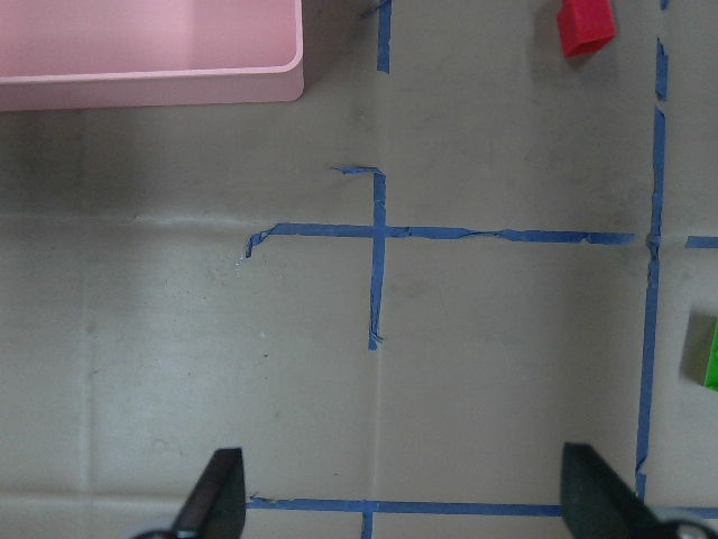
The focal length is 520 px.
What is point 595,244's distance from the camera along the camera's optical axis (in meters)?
0.449

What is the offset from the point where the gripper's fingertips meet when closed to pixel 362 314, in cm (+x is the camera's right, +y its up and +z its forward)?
(-1.0, 1.8, 29.0)

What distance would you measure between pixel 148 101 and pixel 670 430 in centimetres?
52.4

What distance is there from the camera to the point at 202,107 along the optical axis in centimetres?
44.0

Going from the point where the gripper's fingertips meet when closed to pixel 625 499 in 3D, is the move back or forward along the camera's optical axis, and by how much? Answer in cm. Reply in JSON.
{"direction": "back", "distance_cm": 4.6}

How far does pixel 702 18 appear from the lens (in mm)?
441

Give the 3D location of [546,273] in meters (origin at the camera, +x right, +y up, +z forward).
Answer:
(0.160, -0.003, 0.450)

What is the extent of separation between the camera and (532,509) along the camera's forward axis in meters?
0.460

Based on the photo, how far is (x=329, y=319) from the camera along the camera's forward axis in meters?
0.450

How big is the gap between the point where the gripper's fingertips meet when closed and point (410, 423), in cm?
30.7

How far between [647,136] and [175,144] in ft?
1.320

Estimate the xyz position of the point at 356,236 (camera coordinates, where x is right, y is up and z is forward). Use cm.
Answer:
(-0.4, 2.8, 44.7)

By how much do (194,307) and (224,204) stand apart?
0.092m

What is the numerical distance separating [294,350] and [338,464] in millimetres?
107

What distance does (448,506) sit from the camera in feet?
1.508

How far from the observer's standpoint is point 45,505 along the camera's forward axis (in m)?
0.456

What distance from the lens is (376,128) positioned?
1.453ft

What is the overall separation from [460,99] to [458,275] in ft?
0.491

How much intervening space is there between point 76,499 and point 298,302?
262 mm

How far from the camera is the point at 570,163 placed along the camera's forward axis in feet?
1.463

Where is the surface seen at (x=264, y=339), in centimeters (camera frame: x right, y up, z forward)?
(-8.4, -6.1, 45.1)

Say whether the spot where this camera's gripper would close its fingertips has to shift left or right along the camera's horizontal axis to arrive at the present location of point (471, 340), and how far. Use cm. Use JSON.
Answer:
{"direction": "right", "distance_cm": 8.4}
